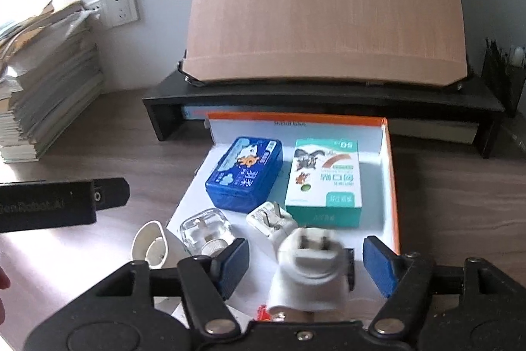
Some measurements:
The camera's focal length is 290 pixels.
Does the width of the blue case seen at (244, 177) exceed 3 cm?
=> yes
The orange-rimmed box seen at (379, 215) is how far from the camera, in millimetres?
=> The camera is 278 mm from the orange-rimmed box seen at (379, 215).
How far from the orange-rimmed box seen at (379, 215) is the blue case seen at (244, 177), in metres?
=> They're about 0.140 m apart.
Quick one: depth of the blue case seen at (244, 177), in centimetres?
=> About 28.4 cm from the camera.
